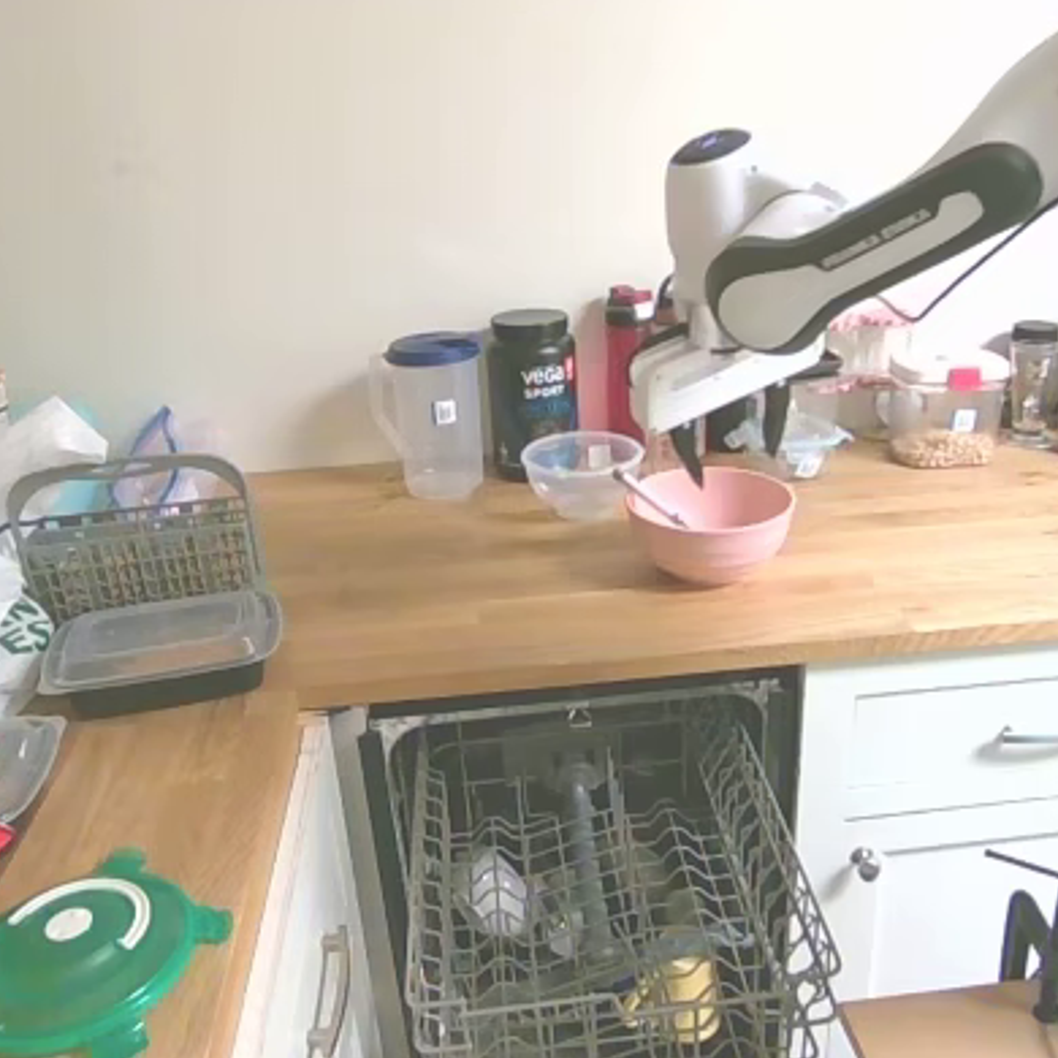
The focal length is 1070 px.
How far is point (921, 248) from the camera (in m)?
0.742
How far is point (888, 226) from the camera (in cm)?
74.2
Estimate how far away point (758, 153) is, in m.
0.872
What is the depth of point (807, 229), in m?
0.826
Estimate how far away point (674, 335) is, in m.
0.981
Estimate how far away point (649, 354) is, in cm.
98.2
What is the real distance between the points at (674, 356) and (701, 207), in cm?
14.6
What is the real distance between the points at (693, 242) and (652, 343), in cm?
10.3
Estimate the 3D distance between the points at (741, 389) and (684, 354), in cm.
8.4
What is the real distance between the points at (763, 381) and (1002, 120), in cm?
37.4
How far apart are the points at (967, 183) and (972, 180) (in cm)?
0.4
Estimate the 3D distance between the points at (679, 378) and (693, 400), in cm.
3.0
